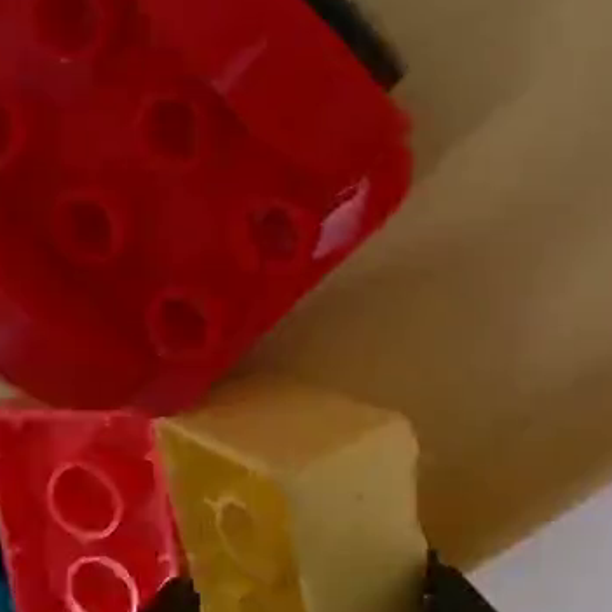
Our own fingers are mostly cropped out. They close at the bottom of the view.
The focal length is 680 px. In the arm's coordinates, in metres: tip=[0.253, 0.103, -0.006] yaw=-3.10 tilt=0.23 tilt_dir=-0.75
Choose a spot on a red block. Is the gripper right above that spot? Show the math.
Red block: at (84, 544)
Spot straight below the gripper: (313, 607)
Error right in the image ≈ -0.034 m
Error up in the image ≈ 0.005 m
Image right, in the arm's axes = (cos(yaw), sin(yaw)) = (cos(-3.10), sin(-3.10)) = (-0.999, -0.042)
Image up, in the arm's axes = (-sin(yaw), cos(yaw)) = (0.042, -0.999)
Move = error right × image right + error up × image up = -0.034 × (-0.999, -0.042) + 0.005 × (0.042, -0.999) = (0.034, -0.004) m
New position = tip + move = (0.253, 0.103) + (0.034, -0.004) = (0.287, 0.099) m
Length of the move = √(0.034² + (-0.004)²) = 0.034 m
Lined up (within 0.02 m)? 0.034 ≥ 0.02, so no
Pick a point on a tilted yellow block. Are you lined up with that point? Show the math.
Tilted yellow block: at (365, 564)
Spot straight below the gripper: (313, 607)
Error right in the image ≈ 0.009 m
Error up in the image ≈ 0.013 m
Image right, in the arm's axes = (cos(yaw), sin(yaw)) = (cos(-3.10), sin(-3.10)) = (-0.999, -0.042)
Image up, in the arm's axes = (-sin(yaw), cos(yaw)) = (0.042, -0.999)
Move = error right × image right + error up × image up = 0.009 × (-0.999, -0.042) + 0.013 × (0.042, -0.999) = (-0.008, -0.013) m
New position = tip + move = (0.253, 0.103) + (-0.008, -0.013) = (0.245, 0.090) m
Length of the move = √((-0.008)² + (-0.013)²) = 0.015 m
Lined up (within 0.02 m)? 0.015 < 0.02, so yes
